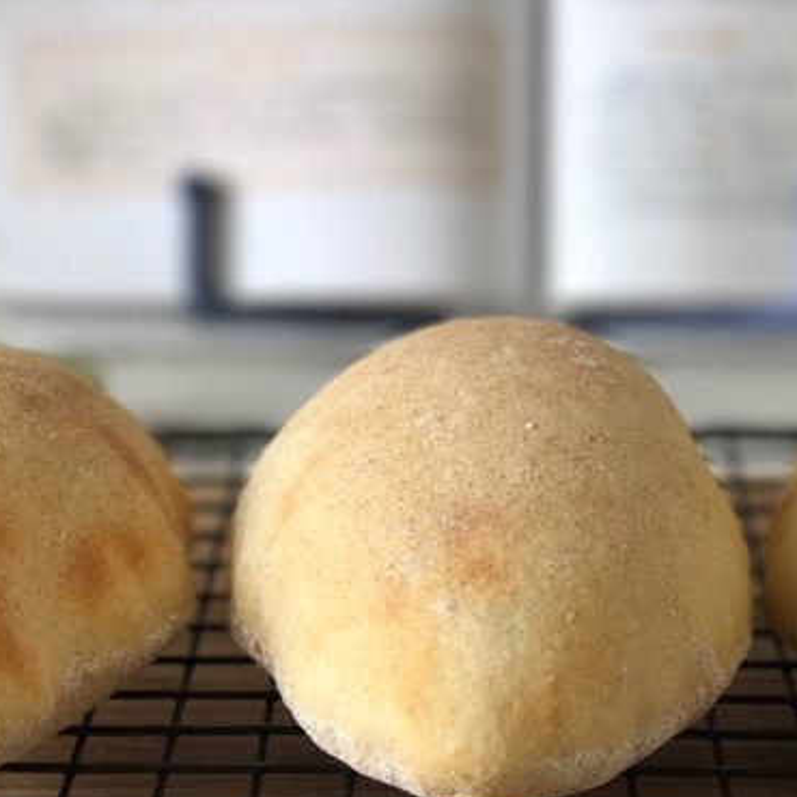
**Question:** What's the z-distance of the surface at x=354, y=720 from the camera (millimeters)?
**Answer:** 473 mm.

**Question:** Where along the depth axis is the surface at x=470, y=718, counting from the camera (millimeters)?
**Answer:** 461 mm.

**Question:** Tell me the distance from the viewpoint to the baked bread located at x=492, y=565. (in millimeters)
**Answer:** 475 mm.

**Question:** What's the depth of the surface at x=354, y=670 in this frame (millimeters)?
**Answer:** 475 mm.

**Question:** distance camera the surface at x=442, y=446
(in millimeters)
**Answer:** 505 mm.

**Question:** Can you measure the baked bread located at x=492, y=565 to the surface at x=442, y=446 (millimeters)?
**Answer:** 40 mm.

